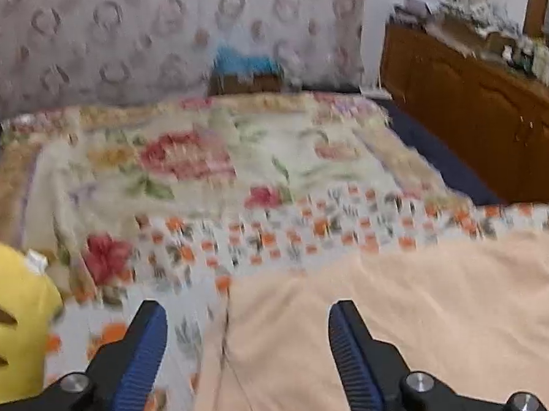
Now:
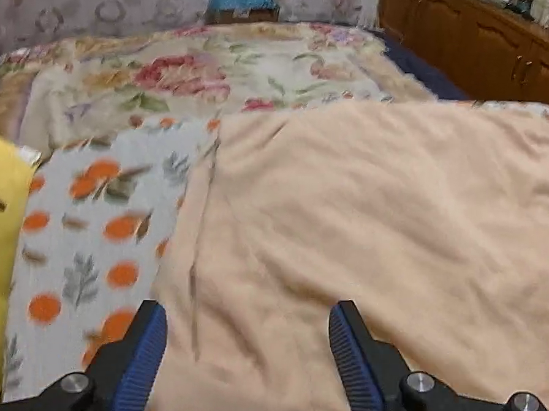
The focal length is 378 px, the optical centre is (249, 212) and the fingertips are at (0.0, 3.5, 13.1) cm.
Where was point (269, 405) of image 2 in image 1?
out of view
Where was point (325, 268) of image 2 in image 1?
out of view
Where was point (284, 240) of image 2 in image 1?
out of view
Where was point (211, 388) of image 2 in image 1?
out of view
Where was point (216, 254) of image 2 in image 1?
out of view
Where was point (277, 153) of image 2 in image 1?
[286, 329]
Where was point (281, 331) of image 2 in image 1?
out of view
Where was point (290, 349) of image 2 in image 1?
out of view
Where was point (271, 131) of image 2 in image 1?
[280, 302]
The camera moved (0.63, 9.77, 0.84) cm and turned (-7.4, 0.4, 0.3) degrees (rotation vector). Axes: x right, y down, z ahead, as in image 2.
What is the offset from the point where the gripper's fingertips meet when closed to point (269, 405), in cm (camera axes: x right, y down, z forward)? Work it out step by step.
In image 1: out of view, so can't triangulate
Estimated depth ≈ 16.5 cm
Right of the camera ≈ 0.9 cm
Down from the camera ≈ 9.3 cm
Offset = (right, down, depth) - fingertips = (0.9, 9.3, 16.5) - (0.0, 3.5, 13.1) = (0.9, 5.8, 3.4) cm
Between the fingers? no
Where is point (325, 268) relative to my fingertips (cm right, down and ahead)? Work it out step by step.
In image 1: out of view, so can't triangulate
Estimated depth ≈ 22.3 cm
Right of the camera = (x - centre x) * depth / focal length = (325 - 249) * 22.3 / 378 = 4.5 cm
Down from the camera = (y - centre y) * depth / focal length = (268 - 212) * 22.3 / 378 = 3.3 cm
Offset = (right, down, depth) - fingertips = (4.5, 3.3, 22.3) - (0.0, 3.5, 13.1) = (4.5, -0.2, 9.2) cm
Between the fingers? no
